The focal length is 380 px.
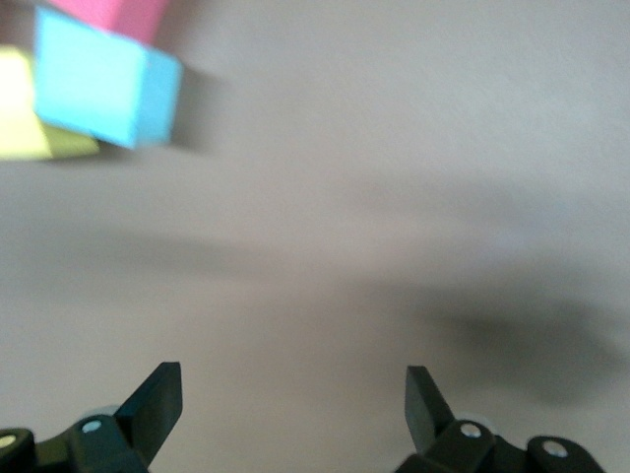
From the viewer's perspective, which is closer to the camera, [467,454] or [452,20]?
[467,454]

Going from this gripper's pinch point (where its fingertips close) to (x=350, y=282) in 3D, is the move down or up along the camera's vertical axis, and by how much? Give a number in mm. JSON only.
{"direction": "up", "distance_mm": 26}

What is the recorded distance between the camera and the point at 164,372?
0.138m

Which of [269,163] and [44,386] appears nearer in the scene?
[269,163]

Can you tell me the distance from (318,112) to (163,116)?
4.44 inches

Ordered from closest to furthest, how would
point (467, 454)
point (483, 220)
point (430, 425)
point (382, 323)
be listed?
point (467, 454) < point (430, 425) < point (483, 220) < point (382, 323)

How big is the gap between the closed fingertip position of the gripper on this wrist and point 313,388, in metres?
0.217

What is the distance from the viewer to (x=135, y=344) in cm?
34.8

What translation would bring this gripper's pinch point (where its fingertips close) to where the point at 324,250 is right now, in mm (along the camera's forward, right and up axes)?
(159, 16, 54)

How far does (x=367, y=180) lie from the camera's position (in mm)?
306

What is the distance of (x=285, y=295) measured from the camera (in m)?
0.335

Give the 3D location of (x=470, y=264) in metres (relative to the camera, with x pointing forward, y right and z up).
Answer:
(0.330, 0.132, -0.021)

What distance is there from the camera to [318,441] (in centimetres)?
38.6

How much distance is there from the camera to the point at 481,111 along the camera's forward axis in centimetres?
29.1

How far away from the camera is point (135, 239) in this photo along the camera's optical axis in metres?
0.317

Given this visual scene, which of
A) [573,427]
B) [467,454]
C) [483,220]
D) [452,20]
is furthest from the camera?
[573,427]

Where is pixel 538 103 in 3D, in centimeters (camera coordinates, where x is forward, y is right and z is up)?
(29.0, 16.9, 10.5)

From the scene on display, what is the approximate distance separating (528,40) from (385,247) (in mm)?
186

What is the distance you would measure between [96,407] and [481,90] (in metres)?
0.445

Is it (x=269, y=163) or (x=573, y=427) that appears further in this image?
(x=573, y=427)

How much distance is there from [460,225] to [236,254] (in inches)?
7.46

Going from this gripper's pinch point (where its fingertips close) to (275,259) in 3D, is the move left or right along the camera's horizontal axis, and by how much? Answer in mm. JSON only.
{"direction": "left", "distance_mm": 26}

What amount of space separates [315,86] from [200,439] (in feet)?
1.154

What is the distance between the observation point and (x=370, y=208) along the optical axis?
31.3 centimetres

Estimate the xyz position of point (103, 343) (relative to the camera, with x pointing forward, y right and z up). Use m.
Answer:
(0.347, -0.196, -0.094)

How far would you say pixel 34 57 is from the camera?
0.899 ft

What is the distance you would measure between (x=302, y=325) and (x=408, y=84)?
0.717 ft
